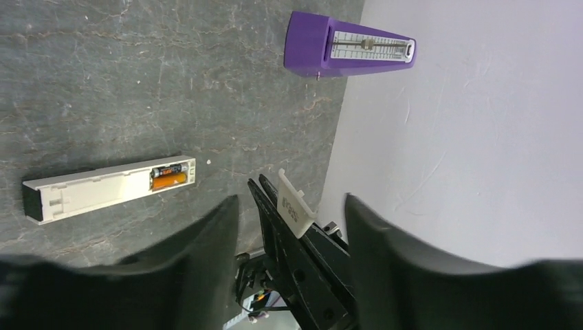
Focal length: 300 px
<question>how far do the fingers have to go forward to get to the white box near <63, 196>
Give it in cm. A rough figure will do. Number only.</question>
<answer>4</answer>
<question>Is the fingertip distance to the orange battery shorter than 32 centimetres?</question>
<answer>yep</answer>
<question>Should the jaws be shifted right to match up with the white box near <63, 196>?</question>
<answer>nope</answer>
